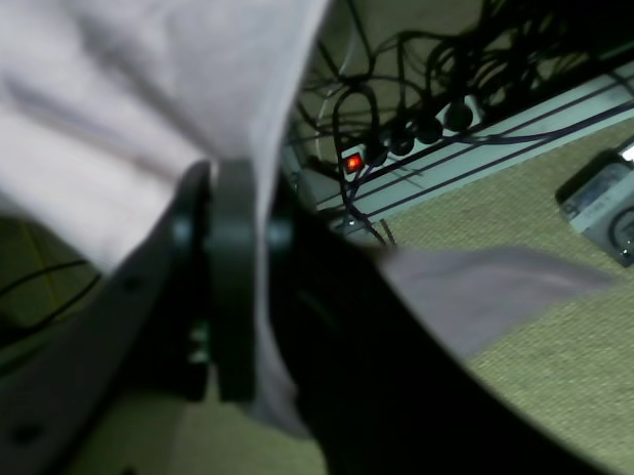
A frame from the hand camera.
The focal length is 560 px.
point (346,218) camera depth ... 87.8 cm
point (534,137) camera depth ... 75.6 cm
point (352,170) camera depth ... 87.0 cm
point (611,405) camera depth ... 87.0 cm
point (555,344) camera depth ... 87.9 cm
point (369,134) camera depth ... 86.2 cm
